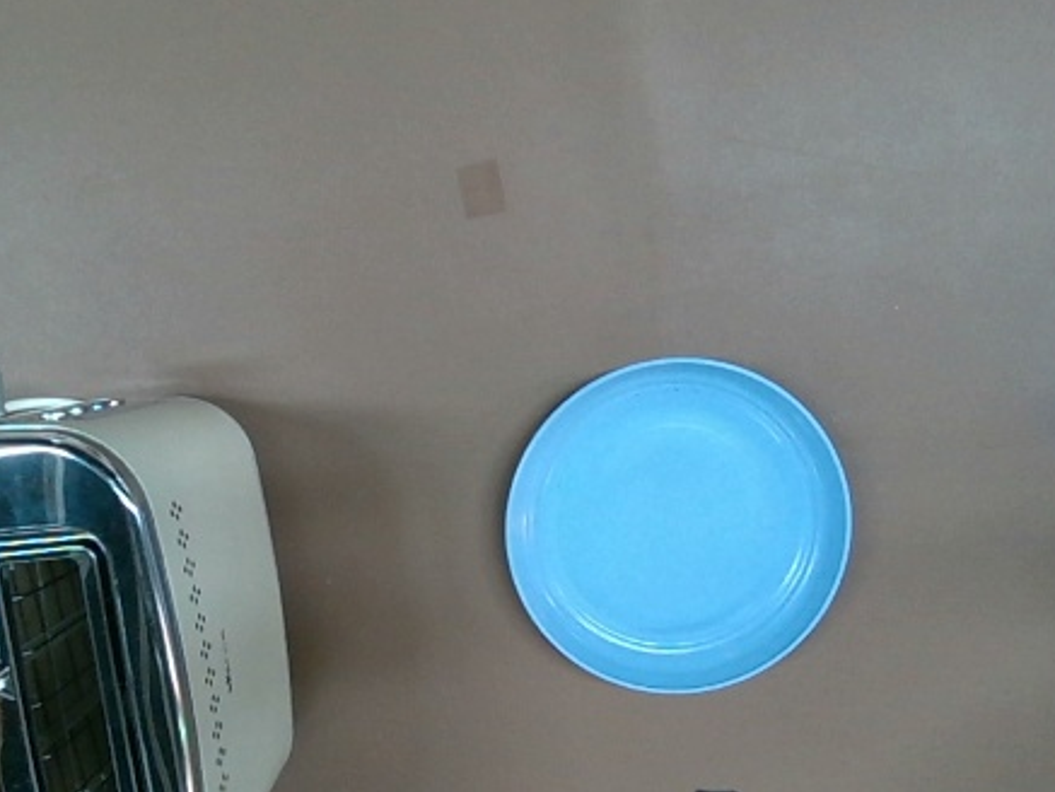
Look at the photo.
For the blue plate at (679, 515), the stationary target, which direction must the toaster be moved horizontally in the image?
right
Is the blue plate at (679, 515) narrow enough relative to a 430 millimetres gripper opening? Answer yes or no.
yes
